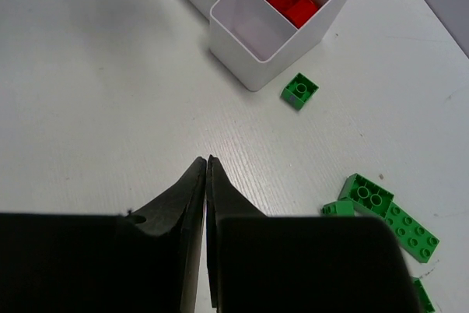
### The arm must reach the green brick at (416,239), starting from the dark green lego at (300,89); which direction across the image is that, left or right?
Right

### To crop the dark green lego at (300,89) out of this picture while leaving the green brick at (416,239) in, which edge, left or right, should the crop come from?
Left

